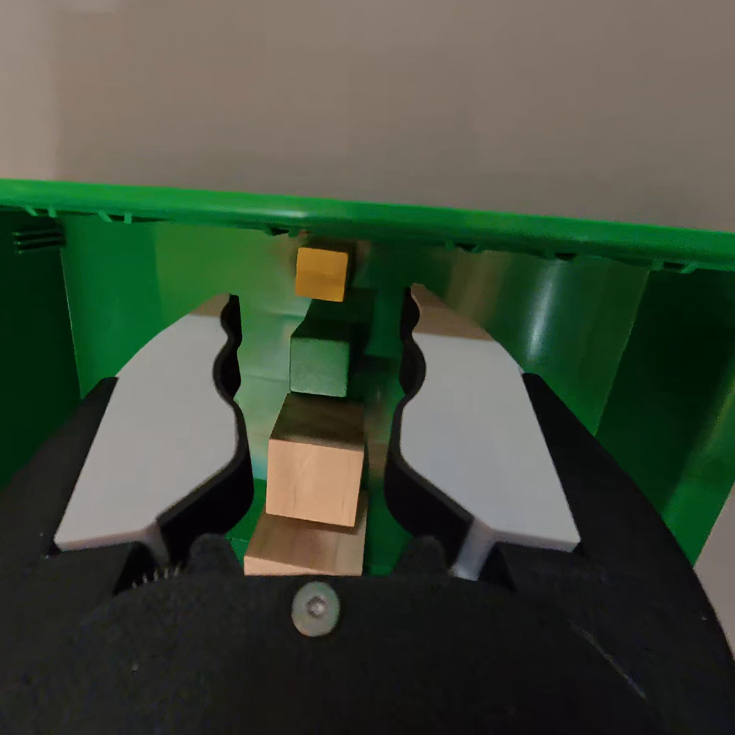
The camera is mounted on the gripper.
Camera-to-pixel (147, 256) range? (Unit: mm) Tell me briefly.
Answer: I'd say 181 mm.
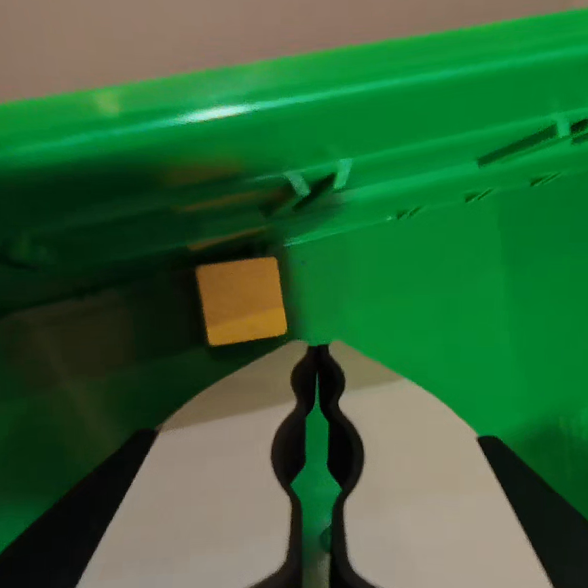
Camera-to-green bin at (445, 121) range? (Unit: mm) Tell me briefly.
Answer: I'd say 78 mm.
